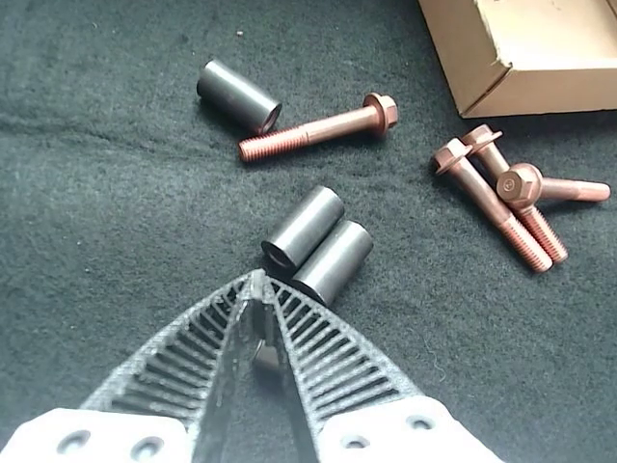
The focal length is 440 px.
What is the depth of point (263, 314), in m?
0.123
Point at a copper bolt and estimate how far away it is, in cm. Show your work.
Location: (378, 115)
Edges: (242, 141), (396, 110)
Size in pixels = √((396 - 242)² + (141 - 110)²) = 157 px
Real size ≈ 7.1 cm
Depth = focal length · real size / size in pixels = 440 · 7.1 / 157 = 19.9 cm
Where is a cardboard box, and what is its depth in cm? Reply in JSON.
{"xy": [515, 74], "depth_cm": 19.1}
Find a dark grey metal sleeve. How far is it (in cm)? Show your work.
Location: (222, 86)
Edges: (227, 112), (248, 80)
Size in pixels = √((248 - 227)² + (112 - 80)²) = 38 px
Real size ≈ 1.6 cm
Depth = focal length · real size / size in pixels = 440 · 1.6 / 38 = 18.5 cm
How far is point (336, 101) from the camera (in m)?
0.206
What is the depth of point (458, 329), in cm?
18.3
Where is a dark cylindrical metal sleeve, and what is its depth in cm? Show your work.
Location: (339, 256)
Edges: (317, 247), (352, 275)
Size in pixels = √((352 - 317)² + (275 - 247)²) = 45 px
Real size ≈ 1.8 cm
Depth = focal length · real size / size in pixels = 440 · 1.8 / 45 = 17.6 cm
